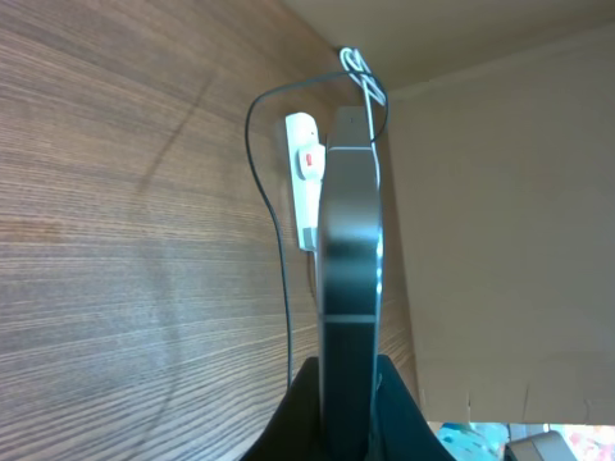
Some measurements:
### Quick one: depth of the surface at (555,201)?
around 80.0 cm

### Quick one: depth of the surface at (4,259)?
around 30.3 cm

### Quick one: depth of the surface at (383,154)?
around 95.2 cm

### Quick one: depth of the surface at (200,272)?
around 44.7 cm

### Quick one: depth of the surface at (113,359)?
around 35.6 cm

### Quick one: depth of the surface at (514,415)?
around 82.9 cm

